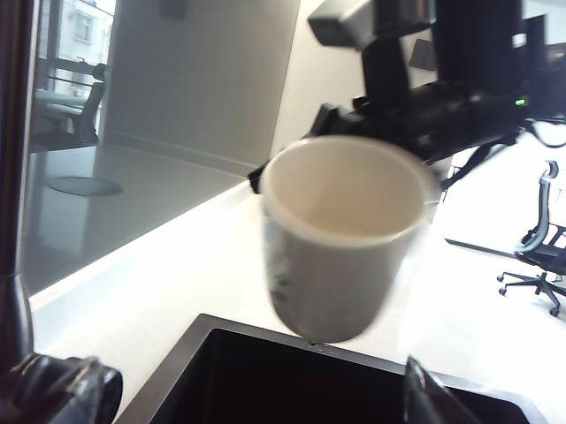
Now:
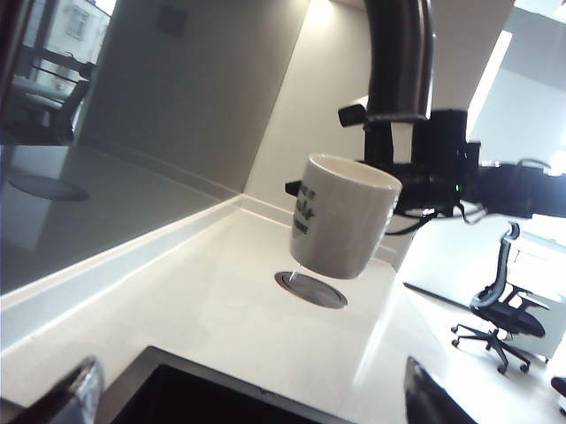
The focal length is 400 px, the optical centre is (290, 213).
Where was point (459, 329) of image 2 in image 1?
[505, 277]
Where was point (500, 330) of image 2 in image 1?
[548, 273]
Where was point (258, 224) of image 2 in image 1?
hidden
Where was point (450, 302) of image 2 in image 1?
[493, 252]
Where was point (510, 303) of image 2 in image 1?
[556, 244]
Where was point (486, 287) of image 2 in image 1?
[529, 231]
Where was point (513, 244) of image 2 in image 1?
[553, 183]
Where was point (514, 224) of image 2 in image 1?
[552, 163]
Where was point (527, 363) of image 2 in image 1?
out of view
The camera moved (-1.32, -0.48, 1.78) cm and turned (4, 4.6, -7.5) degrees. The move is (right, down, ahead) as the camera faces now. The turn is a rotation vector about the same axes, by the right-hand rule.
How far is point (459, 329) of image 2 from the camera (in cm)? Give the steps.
In image 1: (505, 277)
Lens distortion: small
With the camera's turn undone = (505, 277) rotated by (-4, -4.6, 7.5) degrees = (457, 328)
Parallax in x = 457 - 459 = -2 px, too small to triangulate
Estimated depth ≈ 338.8 cm
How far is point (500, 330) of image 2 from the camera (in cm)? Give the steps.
In image 1: (548, 273)
Lens distortion: small
With the camera's turn undone = (548, 273) rotated by (-4, -4.6, 7.5) degrees = (497, 329)
Parallax in x = 497 - 500 = -3 px, too small to triangulate
Estimated depth ≈ 328.7 cm
